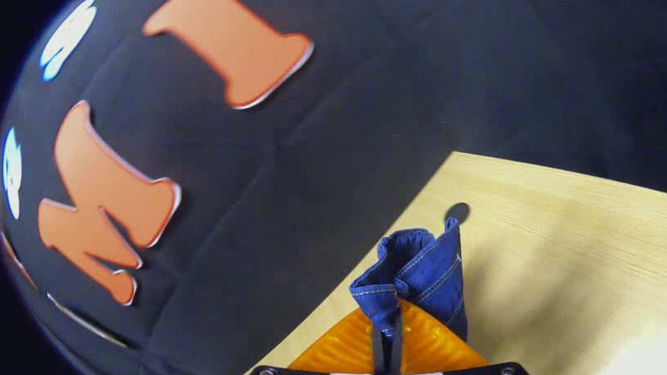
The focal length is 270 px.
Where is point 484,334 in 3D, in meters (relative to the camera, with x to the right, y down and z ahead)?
(0.157, 0.186, 0.212)

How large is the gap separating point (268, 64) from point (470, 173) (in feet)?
1.279

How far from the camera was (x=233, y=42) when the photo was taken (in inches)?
12.27

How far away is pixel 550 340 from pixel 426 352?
0.675ft

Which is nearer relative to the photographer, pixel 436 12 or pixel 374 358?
pixel 374 358

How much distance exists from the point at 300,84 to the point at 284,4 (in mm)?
156

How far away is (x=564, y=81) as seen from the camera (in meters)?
0.266

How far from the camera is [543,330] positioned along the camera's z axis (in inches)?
6.31

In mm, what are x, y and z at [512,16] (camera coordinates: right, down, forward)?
(237, -287, 234)

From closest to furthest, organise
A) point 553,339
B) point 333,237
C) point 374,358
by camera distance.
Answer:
point 374,358
point 553,339
point 333,237

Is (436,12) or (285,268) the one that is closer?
(436,12)

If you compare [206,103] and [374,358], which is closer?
[374,358]

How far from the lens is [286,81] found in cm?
36.9

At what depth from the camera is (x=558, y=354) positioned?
12.7cm

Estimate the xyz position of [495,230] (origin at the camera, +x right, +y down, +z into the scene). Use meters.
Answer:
(0.212, 0.066, 0.298)

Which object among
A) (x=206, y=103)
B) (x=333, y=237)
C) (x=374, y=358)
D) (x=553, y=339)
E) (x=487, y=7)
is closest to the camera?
(x=374, y=358)

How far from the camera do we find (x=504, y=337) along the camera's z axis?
191 millimetres

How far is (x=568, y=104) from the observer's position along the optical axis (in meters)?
0.289

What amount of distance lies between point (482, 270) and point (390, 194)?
9.91 inches

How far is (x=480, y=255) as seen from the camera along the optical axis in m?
0.294

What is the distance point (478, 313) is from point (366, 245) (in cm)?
28.9

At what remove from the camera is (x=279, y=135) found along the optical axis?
0.406 m

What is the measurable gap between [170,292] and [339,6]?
649mm
